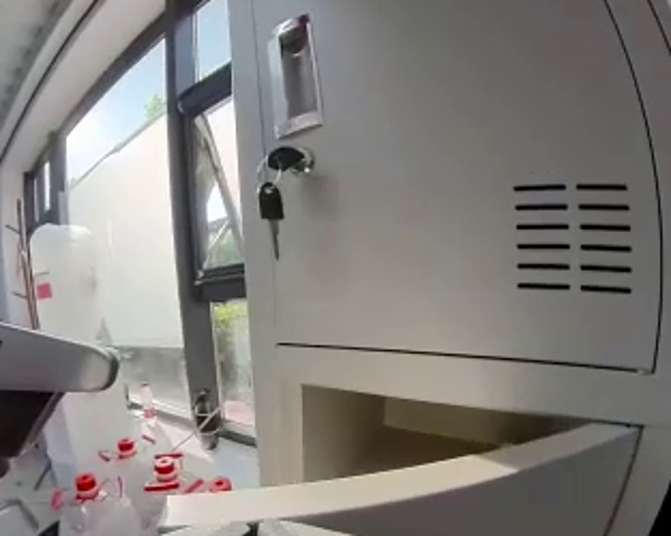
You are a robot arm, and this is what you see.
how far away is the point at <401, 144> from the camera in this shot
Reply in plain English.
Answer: About 221 millimetres.
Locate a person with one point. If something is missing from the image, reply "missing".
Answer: missing
